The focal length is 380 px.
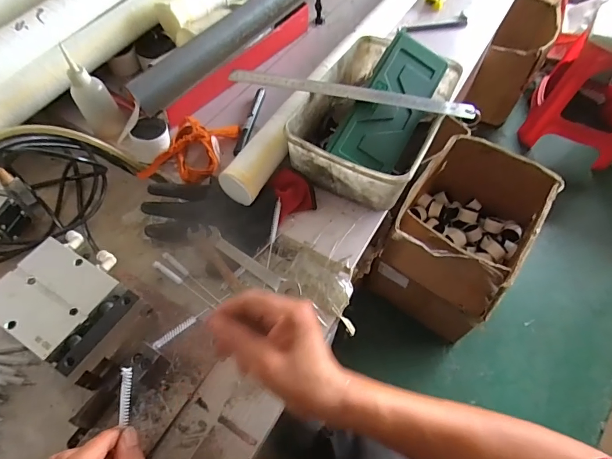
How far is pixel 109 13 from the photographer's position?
1.897 ft

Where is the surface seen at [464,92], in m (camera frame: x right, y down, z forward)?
(0.639, -0.555, 1.533)

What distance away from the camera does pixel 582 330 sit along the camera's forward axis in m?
1.23

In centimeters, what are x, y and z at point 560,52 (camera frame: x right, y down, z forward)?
(120.1, -83.4, 178.7)

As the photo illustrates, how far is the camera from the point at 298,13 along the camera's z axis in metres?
0.70

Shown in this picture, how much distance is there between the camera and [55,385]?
1.273 feet

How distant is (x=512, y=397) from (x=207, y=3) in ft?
4.12

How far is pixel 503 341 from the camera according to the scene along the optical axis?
3.875ft

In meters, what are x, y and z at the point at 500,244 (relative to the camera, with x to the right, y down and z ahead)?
(0.583, 0.045, 1.138)

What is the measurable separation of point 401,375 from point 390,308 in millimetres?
205

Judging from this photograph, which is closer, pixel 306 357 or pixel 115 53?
pixel 306 357

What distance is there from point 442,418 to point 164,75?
51.5cm

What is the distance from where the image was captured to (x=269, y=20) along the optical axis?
64.9cm

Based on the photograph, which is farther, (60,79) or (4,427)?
(60,79)

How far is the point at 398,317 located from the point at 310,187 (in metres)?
0.81

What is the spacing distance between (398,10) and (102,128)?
1.926ft

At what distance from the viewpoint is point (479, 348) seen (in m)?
1.14

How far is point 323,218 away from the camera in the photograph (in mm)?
498

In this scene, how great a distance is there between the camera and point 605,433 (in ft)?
3.37

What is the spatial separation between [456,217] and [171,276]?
1.04 meters

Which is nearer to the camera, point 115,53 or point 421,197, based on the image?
point 115,53

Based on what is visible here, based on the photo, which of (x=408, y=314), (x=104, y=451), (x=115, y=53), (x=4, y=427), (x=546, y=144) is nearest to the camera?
(x=104, y=451)

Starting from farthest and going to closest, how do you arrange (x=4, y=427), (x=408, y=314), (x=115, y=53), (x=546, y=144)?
(x=546, y=144)
(x=408, y=314)
(x=115, y=53)
(x=4, y=427)
